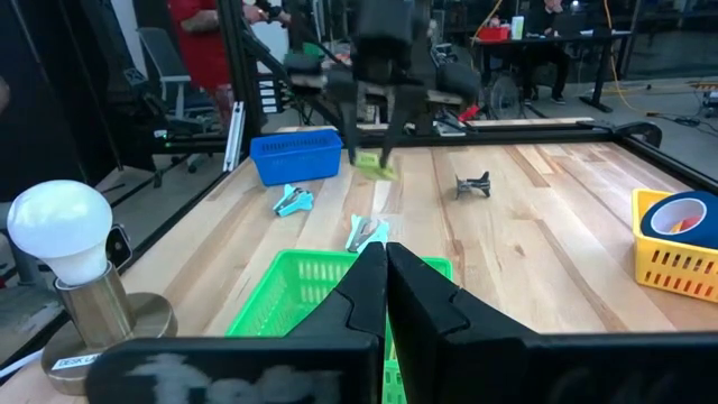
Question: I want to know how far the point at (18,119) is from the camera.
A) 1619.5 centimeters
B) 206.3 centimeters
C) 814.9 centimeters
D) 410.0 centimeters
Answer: B) 206.3 centimeters

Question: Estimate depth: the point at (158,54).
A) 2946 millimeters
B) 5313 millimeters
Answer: A) 2946 millimeters

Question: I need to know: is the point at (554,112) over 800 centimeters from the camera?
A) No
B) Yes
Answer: A) No

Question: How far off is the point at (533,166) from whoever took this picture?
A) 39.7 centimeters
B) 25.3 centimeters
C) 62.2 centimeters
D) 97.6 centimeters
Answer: C) 62.2 centimeters

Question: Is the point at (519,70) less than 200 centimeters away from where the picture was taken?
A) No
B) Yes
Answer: A) No

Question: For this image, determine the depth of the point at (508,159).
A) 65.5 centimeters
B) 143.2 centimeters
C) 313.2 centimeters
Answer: A) 65.5 centimeters

